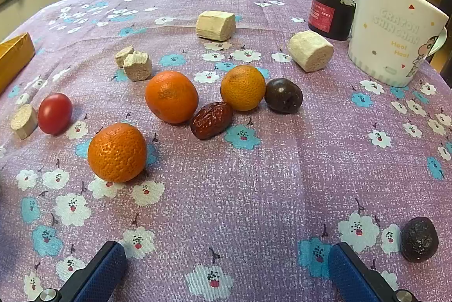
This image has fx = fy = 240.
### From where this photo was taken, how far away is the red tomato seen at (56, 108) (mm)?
Approximately 143 mm.

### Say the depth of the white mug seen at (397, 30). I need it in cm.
Approximately 14.5 cm.

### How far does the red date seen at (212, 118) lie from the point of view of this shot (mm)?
Approximately 143 mm.

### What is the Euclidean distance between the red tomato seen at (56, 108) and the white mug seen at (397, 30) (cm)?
Approximately 29.3 cm.

